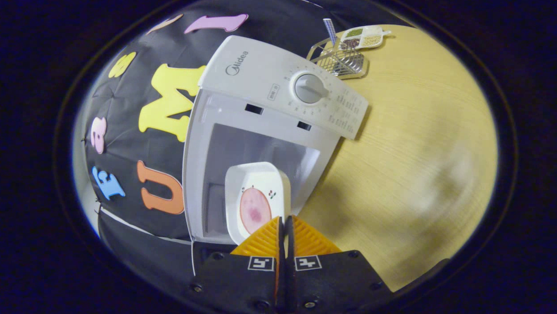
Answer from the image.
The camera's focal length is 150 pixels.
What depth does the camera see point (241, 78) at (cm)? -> That's 12.2 cm.
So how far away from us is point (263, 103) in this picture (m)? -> It's roughly 0.143 m from the lens.
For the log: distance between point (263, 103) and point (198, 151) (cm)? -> Estimated: 11.0 cm.
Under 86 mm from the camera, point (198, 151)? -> no
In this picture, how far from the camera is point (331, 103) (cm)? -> I'd estimate 16.7 cm.
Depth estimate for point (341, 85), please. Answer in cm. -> Around 15.9 cm.
